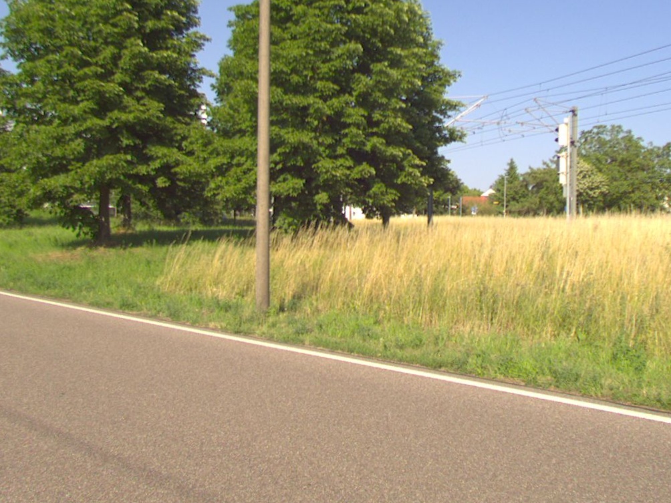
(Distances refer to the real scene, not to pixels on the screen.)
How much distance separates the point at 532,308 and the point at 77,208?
57.7 feet

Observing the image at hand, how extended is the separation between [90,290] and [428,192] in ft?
37.8

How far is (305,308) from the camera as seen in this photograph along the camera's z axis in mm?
10091

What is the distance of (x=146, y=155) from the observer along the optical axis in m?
21.4

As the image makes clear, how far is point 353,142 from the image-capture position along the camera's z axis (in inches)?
698

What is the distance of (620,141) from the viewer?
72.2m

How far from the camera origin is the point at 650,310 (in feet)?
25.0

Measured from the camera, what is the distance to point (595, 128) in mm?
73437

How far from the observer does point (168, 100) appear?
2270cm

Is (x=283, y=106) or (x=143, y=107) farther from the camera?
(x=143, y=107)

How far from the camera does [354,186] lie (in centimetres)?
1993

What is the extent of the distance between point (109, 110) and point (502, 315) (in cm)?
1558

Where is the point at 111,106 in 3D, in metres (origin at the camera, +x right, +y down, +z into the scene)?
(-6.91, -4.34, 20.25)

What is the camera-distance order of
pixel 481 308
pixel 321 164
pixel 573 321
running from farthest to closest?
pixel 321 164, pixel 481 308, pixel 573 321

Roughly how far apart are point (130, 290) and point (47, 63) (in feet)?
35.9

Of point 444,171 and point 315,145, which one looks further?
point 444,171

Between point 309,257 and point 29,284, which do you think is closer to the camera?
point 309,257

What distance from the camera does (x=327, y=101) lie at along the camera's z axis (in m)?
20.8

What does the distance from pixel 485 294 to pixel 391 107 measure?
1071cm

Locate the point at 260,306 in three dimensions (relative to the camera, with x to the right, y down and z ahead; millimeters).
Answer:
(-1078, 756, 9682)

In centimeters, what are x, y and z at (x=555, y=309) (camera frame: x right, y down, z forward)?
(253, 64, 772)

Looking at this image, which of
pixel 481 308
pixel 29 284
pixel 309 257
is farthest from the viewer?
pixel 29 284

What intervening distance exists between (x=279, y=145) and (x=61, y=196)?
6820mm
